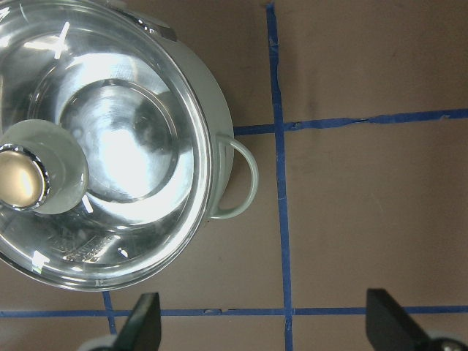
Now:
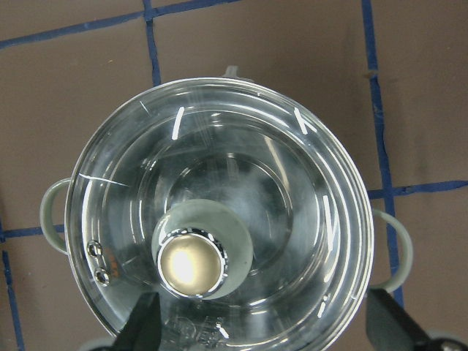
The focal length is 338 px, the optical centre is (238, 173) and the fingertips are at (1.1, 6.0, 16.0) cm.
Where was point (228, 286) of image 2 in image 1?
[57, 205]
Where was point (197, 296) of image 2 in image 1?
[26, 209]
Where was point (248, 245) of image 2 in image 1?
[82, 169]
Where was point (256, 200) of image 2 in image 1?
[140, 131]
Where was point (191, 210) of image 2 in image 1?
[29, 129]
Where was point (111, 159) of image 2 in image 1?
out of view
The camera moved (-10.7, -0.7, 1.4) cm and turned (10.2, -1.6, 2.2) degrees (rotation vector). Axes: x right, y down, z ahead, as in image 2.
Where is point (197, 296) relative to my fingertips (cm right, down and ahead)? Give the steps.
In image 1: (26, 209)
Lens distortion: small
Without the rotation = (26, 209) rotated by (-10.2, 1.6, -2.2) degrees = (34, 279)
Disparity in x = 34 − 197 = -163 px
Pixels from centre = 34 − 238 = -204 px
Depth = (focal length × move right − pixels from centre × move ahead) / disparity = (338 × (-10.7) − (-204) × 1.4) / (-163) = (-3616.6 − (-285.6)) / (-163) = -3331 / (-163) = 20.4 cm
Right of the camera = (x − centre x) × depth / focal length = (197 − 238) × 20.4 / 338 = -2.5 cm
Down from the camera = (y − centre y) × depth / focal length = (296 − 173) × 20.4 / 338 = 7.4 cm
From the fingertips = (right, down, depth) − fingertips = (-2.5, 7.4, 20.4) − (1.1, 6.0, 16.0) = (-3.6, 1.4, 4.4) cm
Would closing now pinch that exact spot? no
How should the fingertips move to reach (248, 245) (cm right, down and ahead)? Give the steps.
In image 1: (82, 169)
Lens distortion: small
Without the rotation = (82, 169) rotated by (-10.2, 1.6, -2.2) degrees = (92, 235)
Disparity in x = 92 − 248 = -156 px
Pixels from centre = 92 − 238 = -146 px
Depth = (focal length × move right − pixels from centre × move ahead) / disparity = (338 × (-10.7) − (-146) × 1.4) / (-156) = (-3616.6 − (-204.4)) / (-156) = -3412.2 / (-156) = 21.9 cm
Right of the camera = (x − centre x) × depth / focal length = (248 − 238) × 21.9 / 338 = 0.6 cm
Down from the camera = (y − centre y) × depth / focal length = (245 − 173) × 21.9 / 338 = 4.7 cm
From the fingertips = (right, down, depth) − fingertips = (0.6, 4.7, 21.9) − (1.1, 6.0, 16.0) = (-0.5, -1.3, 5.9) cm
Would closing now pinch that exact spot? no
